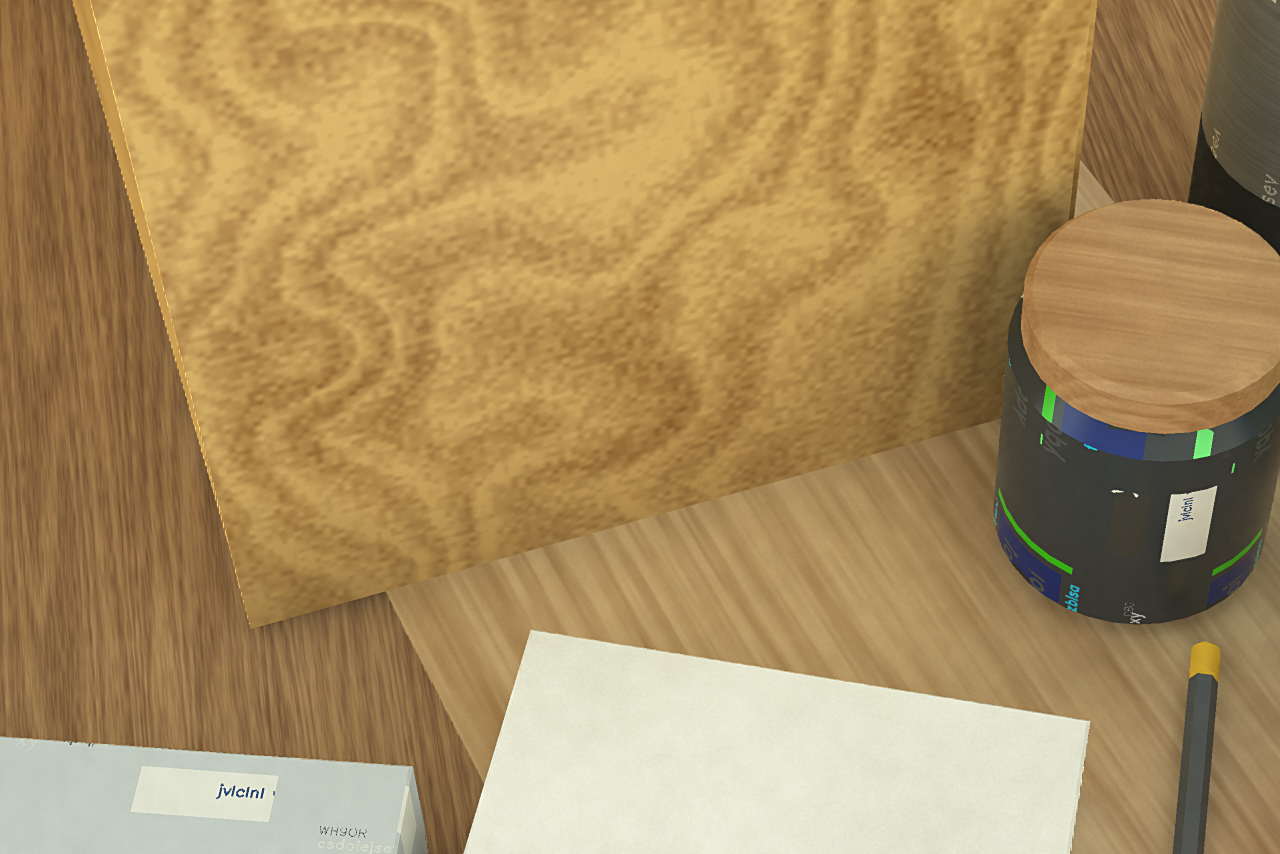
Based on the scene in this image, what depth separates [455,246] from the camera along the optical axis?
0.69 meters

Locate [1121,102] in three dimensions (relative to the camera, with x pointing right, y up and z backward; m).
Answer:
(0.145, 0.098, -0.883)

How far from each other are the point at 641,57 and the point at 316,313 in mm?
100

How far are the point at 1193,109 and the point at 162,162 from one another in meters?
0.36

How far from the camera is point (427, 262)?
2.254 feet

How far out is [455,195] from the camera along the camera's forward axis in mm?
673

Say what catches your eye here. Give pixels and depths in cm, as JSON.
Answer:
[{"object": "jar", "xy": [1141, 412], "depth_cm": 69.2}]

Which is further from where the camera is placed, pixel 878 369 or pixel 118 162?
pixel 118 162

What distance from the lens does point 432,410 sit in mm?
728

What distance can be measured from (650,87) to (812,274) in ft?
0.29

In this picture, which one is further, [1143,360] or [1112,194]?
[1112,194]

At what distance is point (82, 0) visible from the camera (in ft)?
3.00

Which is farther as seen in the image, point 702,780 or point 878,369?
point 878,369

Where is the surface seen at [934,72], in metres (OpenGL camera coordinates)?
(0.070, 0.084, -0.692)

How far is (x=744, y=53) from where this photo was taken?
668 millimetres

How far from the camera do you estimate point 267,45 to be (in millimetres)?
621

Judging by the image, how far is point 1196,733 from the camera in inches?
28.80

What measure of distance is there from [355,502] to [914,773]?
0.16m
